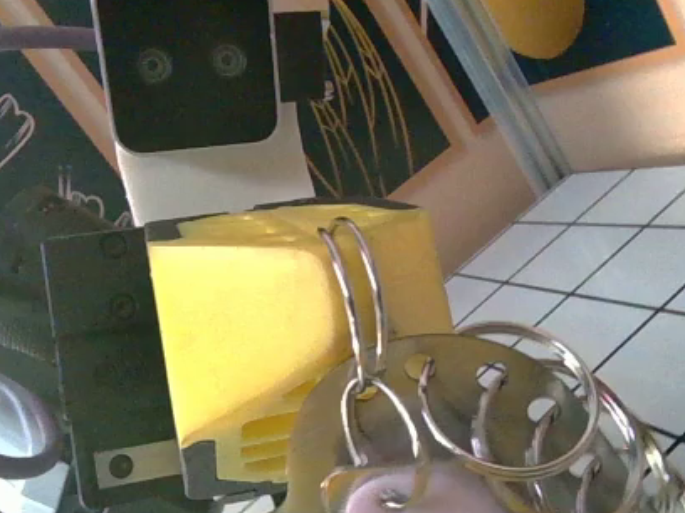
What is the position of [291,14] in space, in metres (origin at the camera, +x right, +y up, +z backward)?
(-0.013, 0.061, -0.175)

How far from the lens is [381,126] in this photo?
2.693 ft

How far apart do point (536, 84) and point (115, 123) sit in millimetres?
755

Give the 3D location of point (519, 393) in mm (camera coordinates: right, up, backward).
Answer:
(24, -19, -92)

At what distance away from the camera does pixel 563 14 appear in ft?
2.41

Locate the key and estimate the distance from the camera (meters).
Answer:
[427, 502], 0.084 meters

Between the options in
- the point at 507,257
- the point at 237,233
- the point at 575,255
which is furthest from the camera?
the point at 507,257

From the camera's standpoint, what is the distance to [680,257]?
0.56 metres

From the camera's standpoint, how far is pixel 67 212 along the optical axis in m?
0.24

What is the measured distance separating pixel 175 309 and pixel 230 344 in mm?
12

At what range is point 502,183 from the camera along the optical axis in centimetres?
88.2

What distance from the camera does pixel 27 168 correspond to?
68.0 cm

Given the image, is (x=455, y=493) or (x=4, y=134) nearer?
(x=455, y=493)

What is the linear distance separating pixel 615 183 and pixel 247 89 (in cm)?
66.5

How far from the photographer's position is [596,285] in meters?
0.59

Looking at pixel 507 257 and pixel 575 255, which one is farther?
pixel 507 257

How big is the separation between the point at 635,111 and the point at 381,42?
0.959ft

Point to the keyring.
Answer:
(355, 300)

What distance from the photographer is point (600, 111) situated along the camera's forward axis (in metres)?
0.78
